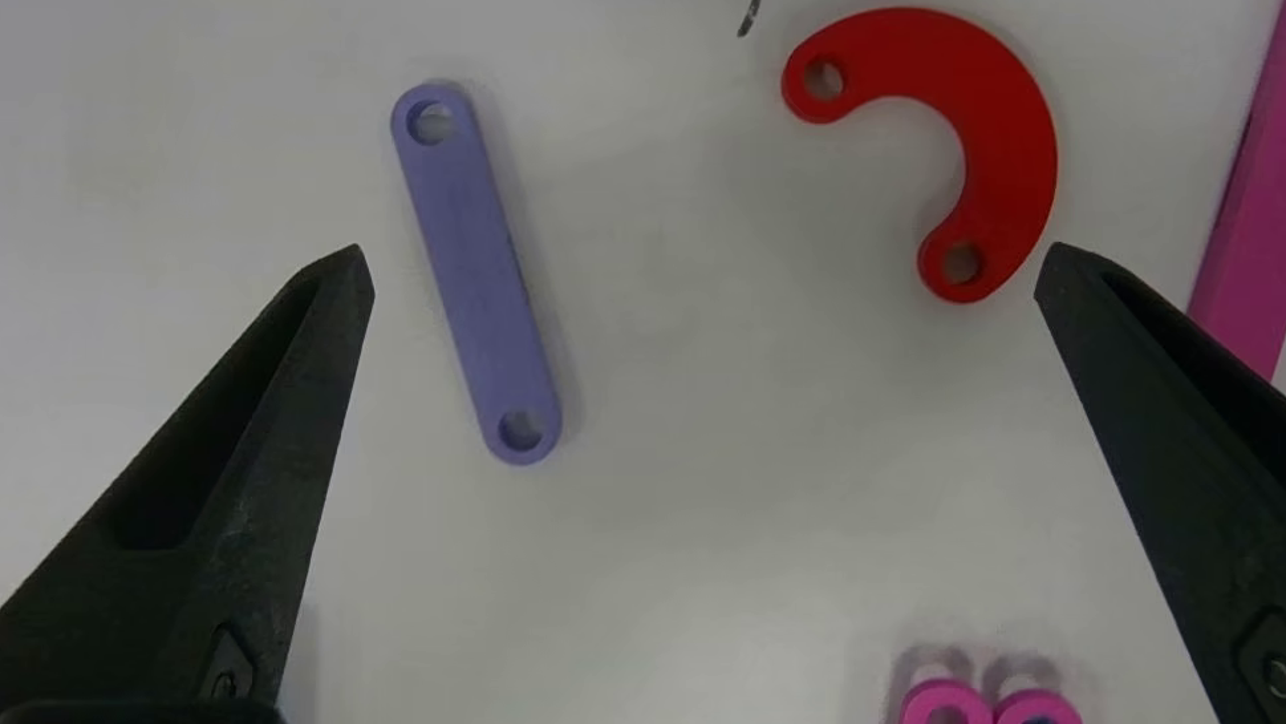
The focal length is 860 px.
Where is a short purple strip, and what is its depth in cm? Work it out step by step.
Location: (478, 271)
Opposite edges: (422, 83), (534, 463)
Size in pixels = √((534 − 422)² + (463 − 83)²) = 396 px
Actual size ≈ 8.8 cm
Distance = focal length × actual size / size in pixels = 860 × 8.8 / 396 = 19.1 cm
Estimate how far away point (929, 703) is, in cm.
18.9
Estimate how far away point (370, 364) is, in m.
0.202
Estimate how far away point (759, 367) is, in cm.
19.7
